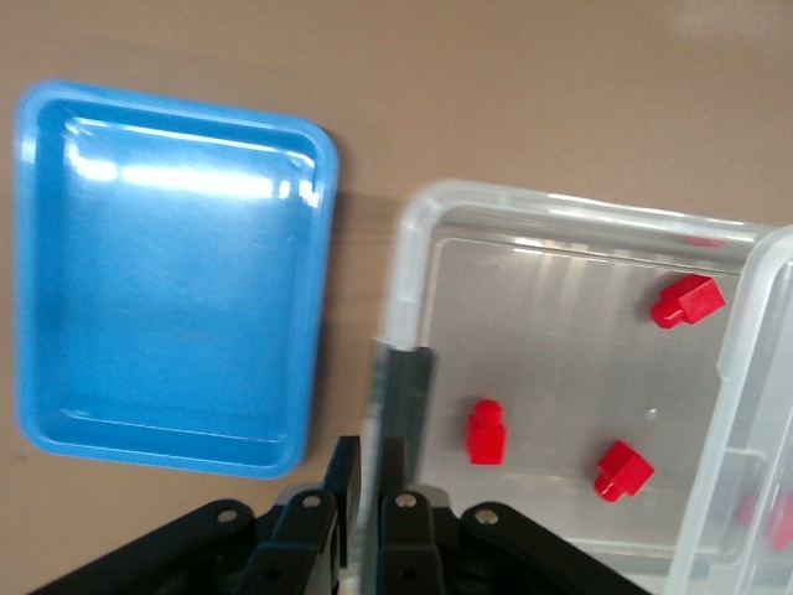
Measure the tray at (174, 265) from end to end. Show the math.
Physical span ~ 33.0 cm
Edge pixels: (139, 463), (183, 100)
Apparent span = sqrt((183 - 139)**2 + (463 - 100)**2) = 366 px
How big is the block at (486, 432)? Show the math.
Physical span ~ 6.1 cm
Edge pixels: (486, 399), (486, 465)
Apparent span = 465 - 399 = 66 px
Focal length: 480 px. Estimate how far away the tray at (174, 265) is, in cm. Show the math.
Distance = focal length * physical span / apparent span = 480 * 33.0 / 366 = 43.3 cm
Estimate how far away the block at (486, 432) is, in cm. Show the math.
Distance = focal length * physical span / apparent span = 480 * 6.1 / 66 = 44.4 cm
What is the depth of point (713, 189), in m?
0.44
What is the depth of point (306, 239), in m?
0.44
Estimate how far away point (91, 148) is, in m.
0.42
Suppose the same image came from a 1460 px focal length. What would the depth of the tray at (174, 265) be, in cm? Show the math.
Distance = focal length * physical span / apparent span = 1460 * 33.0 / 366 = 131.6 cm
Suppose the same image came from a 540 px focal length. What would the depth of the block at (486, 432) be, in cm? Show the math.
Distance = focal length * physical span / apparent span = 540 * 6.1 / 66 = 49.9 cm
